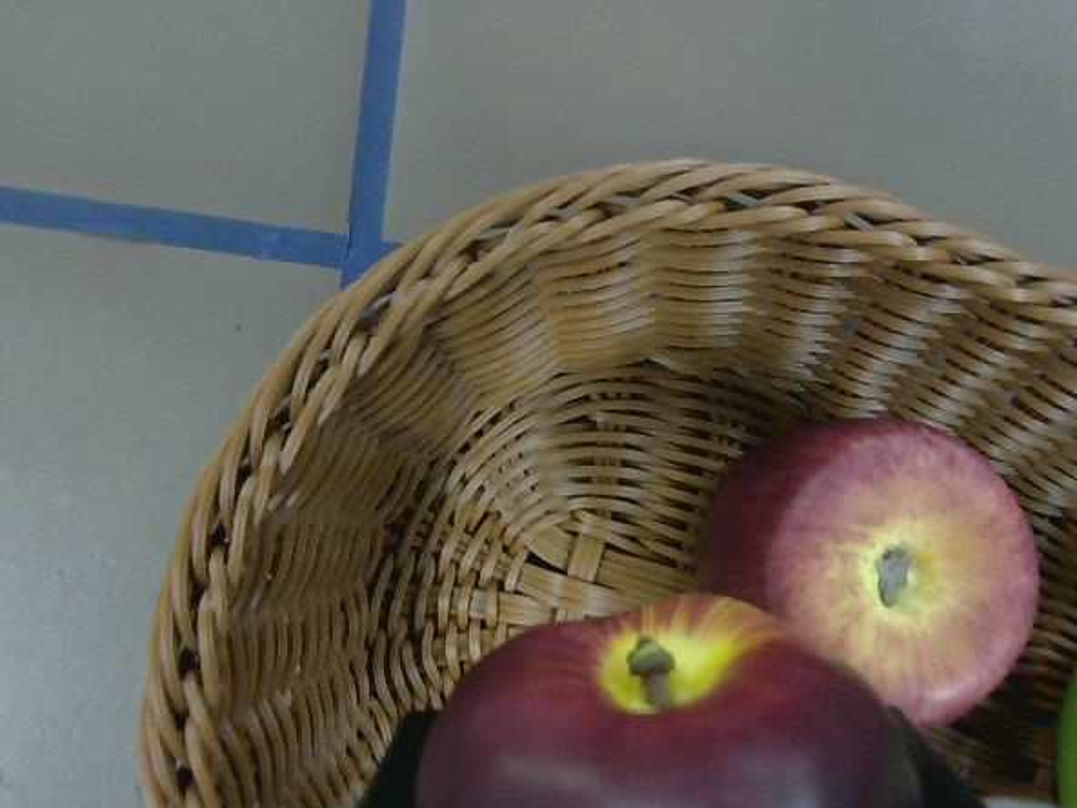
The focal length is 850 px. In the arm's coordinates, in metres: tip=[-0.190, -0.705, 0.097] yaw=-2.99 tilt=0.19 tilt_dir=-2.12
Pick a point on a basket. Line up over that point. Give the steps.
Basket: pixel (483, 454)
Spot straight below the gripper: (649, 743)
Gap right in the picture ≈ -0.031 m
Gap up in the picture ≈ 0.057 m
Picture right, in the arm's axes = (cos(yaw), sin(yaw)) = (cos(-2.99), sin(-2.99)) = (-0.989, -0.151)
Picture up, in the arm's axes = (-sin(yaw), cos(yaw)) = (0.151, -0.989)
Move = gap right × picture right + gap up × picture up = -0.031 × (-0.989, -0.151) + 0.057 × (0.151, -0.989) = (0.039, -0.052) m
Target = tip + move = (-0.190, -0.705) + (0.039, -0.052) = (-0.151, -0.757) m
Distance to move = √(0.039² + (-0.052)²) = 0.065 m
Lined up already (within 0.02 m)? 0.065 ≥ 0.02, so no
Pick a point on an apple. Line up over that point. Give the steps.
Apple: pixel (875, 532)
Spot straight below the gripper: (649, 743)
Gap right in the picture ≈ 0.054 m
Gap up in the picture ≈ 0.037 m
Picture right, in the arm's axes = (cos(yaw), sin(yaw)) = (cos(-2.99), sin(-2.99)) = (-0.989, -0.151)
Picture up, in the arm's axes = (-sin(yaw), cos(yaw)) = (0.151, -0.989)
Move = gap right × picture right + gap up × picture up = 0.054 × (-0.989, -0.151) + 0.037 × (0.151, -0.989) = (-0.048, -0.045) m
Target = tip + move = (-0.190, -0.705) + (-0.048, -0.045) = (-0.238, -0.750) m
Distance to move = √((-0.048)² + (-0.045)²) = 0.066 m
Lined up already (within 0.02 m)? 0.066 ≥ 0.02, so no
